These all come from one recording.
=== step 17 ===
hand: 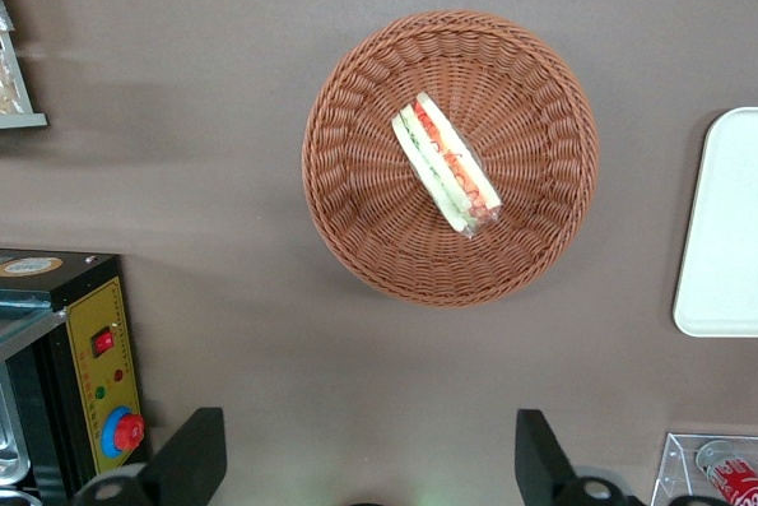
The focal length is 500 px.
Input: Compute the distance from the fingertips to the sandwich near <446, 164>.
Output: 32.2 centimetres
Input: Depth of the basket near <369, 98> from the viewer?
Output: 51.2 centimetres
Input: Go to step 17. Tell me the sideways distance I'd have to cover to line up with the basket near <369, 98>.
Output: 3.0 centimetres to the left
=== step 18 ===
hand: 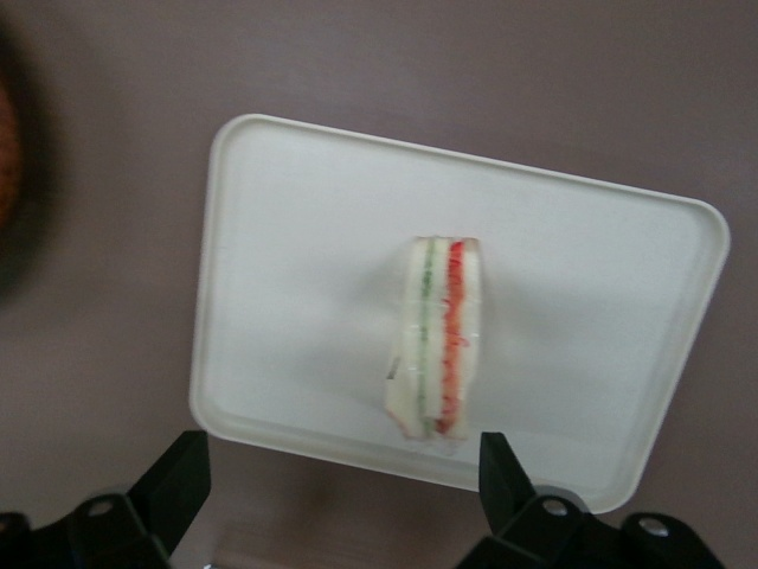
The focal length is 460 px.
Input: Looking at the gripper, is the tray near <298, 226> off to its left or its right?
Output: left
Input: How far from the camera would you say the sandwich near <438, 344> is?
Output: 29.4 centimetres
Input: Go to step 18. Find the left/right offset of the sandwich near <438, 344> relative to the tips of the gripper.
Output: 4.9 centimetres to the right
